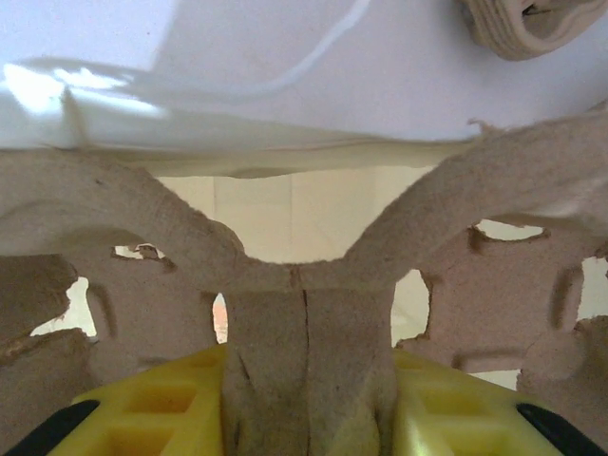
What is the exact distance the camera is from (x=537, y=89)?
357mm

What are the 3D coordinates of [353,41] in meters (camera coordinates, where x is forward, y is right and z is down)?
(0.303, 0.042, -0.153)

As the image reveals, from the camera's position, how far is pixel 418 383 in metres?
0.07

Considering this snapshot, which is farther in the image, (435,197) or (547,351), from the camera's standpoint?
(547,351)

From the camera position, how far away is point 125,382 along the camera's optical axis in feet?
0.23

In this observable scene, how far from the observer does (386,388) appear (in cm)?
6.4

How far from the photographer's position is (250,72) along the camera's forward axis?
28.9 centimetres

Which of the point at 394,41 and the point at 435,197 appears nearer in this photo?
the point at 435,197

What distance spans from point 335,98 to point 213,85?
0.10 metres

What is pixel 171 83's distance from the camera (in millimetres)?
277

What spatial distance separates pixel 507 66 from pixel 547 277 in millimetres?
327

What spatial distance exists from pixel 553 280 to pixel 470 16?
302 mm

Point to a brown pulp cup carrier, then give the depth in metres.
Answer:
(304, 286), 0.063 metres

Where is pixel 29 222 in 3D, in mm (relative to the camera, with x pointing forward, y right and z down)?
(69, -51, -1)

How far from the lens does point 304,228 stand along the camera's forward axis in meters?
0.33

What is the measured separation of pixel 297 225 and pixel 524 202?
0.872 feet

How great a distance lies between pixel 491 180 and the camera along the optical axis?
0.06 meters
